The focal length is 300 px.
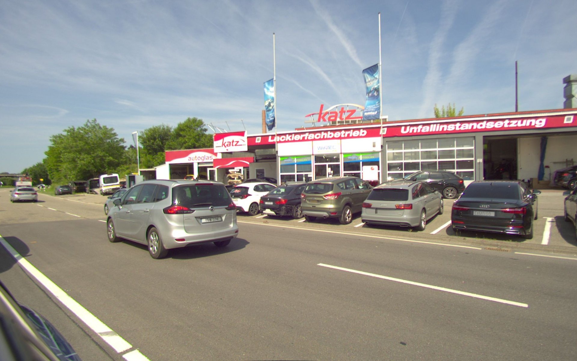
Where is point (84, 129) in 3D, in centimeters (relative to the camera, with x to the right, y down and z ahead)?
(-3411, -824, 5128)

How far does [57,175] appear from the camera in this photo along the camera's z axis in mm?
68910

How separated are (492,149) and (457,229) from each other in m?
30.1

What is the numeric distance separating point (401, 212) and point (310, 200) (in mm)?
3353

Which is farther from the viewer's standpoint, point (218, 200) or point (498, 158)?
point (498, 158)

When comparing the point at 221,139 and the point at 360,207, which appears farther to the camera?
the point at 221,139

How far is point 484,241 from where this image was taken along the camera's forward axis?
7362 millimetres

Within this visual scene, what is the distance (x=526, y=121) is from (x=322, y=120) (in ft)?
48.1

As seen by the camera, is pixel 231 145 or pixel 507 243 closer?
pixel 507 243

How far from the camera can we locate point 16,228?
11.3 metres

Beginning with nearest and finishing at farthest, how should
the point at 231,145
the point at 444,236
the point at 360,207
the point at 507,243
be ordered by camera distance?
the point at 507,243, the point at 444,236, the point at 360,207, the point at 231,145

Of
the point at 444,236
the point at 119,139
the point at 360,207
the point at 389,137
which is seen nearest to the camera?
the point at 444,236

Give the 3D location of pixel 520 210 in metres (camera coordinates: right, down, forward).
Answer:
(5.74, 0.73, 7.27)

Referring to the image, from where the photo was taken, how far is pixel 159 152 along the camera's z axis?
50.1 metres

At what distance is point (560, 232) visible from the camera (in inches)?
325

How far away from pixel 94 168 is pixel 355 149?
5108cm

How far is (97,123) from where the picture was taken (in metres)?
54.3

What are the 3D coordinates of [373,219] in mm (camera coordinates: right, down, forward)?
(2780, 1201, 9357)

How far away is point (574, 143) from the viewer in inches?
863

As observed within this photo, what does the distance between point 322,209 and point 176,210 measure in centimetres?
614

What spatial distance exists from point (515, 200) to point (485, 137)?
1360cm

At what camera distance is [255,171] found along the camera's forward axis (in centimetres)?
3084

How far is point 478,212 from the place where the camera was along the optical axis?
7.87 m
